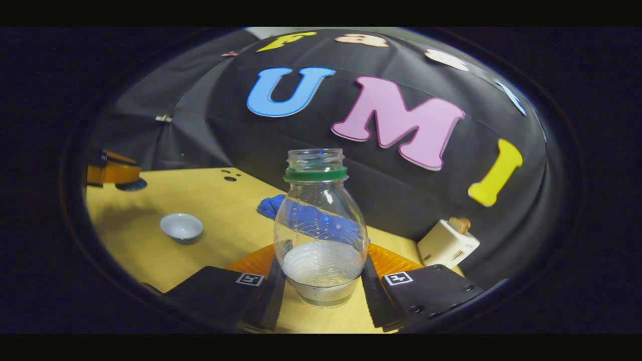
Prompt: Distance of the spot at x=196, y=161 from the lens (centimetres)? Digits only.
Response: 64.9

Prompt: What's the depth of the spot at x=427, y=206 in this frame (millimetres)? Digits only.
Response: 459

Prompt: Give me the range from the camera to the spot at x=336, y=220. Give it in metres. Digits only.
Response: 0.090

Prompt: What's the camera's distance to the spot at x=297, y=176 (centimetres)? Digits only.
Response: 8.7

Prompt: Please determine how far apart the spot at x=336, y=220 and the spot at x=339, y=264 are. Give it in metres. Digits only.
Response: 0.032

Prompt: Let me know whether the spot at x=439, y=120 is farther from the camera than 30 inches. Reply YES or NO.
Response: NO

